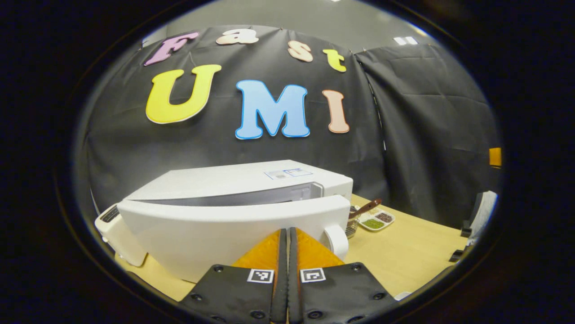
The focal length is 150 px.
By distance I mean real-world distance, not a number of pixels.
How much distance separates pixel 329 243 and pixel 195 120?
0.61 metres

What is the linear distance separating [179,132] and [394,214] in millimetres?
1023

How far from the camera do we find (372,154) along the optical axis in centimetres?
91.7

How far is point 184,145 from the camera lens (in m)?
0.46

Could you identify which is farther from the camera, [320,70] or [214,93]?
[320,70]

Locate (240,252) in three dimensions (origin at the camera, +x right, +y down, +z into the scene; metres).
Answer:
(-0.052, 0.110, 0.124)

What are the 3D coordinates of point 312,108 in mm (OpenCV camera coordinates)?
(135, -341, 713)

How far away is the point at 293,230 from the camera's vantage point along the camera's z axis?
129 millimetres

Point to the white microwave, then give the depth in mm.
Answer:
(252, 180), 271 mm

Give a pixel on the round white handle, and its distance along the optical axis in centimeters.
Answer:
[337,240], 13.1 centimeters

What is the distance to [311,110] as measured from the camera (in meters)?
0.71

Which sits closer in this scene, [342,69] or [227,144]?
[227,144]

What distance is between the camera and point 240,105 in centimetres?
54.7

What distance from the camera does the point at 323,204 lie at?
15.1 centimetres

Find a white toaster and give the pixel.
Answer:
(112, 225)

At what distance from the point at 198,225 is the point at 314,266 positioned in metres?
0.12

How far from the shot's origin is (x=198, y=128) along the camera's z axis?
479 millimetres

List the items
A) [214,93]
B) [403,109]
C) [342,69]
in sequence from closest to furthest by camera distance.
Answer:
[214,93] < [403,109] < [342,69]

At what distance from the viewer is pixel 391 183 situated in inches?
34.80

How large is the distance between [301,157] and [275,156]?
0.446 ft
